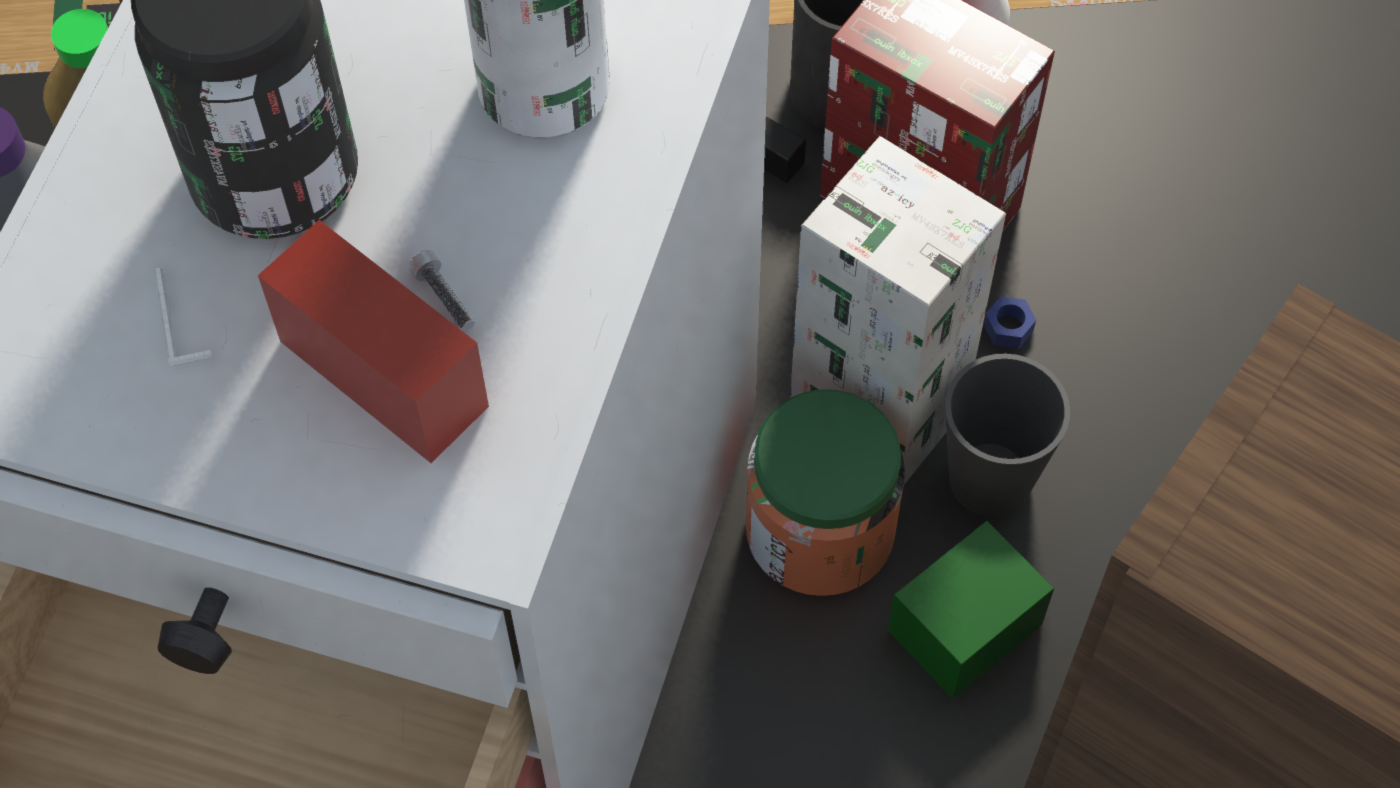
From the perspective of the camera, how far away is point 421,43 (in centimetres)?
93.1

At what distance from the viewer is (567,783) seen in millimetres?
1003

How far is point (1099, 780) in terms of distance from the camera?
1.11 meters

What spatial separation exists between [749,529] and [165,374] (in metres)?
0.46

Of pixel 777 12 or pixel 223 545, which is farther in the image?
pixel 777 12

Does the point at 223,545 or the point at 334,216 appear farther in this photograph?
the point at 334,216

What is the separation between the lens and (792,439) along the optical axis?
119.6 cm

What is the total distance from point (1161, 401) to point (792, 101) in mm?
298

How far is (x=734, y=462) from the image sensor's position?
1.29 m

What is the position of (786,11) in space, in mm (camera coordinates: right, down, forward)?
(84, -371, 2207)

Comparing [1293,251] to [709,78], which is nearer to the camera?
[709,78]

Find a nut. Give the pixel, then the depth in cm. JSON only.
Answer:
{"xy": [1012, 310], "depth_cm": 133.9}

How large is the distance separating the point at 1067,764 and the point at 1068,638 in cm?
14.0

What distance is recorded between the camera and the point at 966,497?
1271 mm

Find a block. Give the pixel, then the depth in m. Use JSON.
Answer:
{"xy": [969, 609], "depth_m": 1.203}

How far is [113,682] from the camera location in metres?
0.97

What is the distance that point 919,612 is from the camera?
1202mm

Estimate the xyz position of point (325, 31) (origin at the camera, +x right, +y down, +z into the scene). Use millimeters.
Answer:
(-135, -131, 821)

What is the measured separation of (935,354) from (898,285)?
0.249 ft
